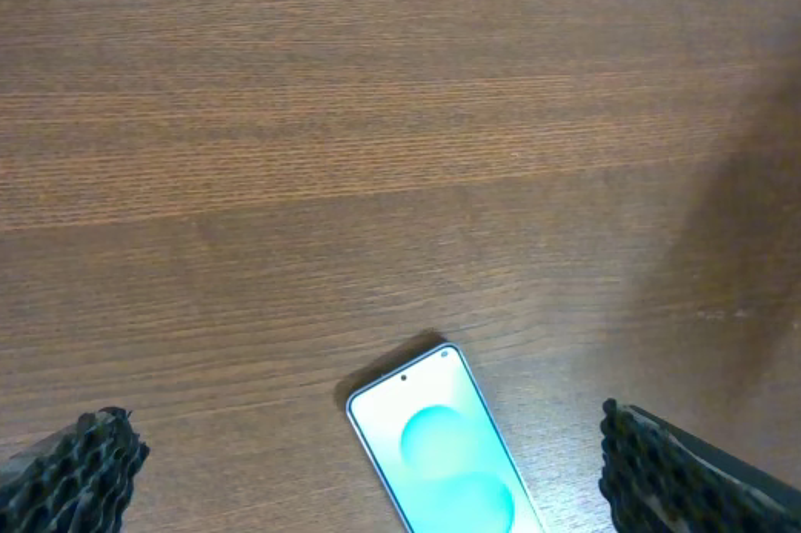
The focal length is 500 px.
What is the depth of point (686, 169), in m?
0.317
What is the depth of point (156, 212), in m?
0.251
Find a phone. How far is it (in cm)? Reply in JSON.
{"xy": [420, 412], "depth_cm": 27.1}
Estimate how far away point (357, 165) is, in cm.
27.2
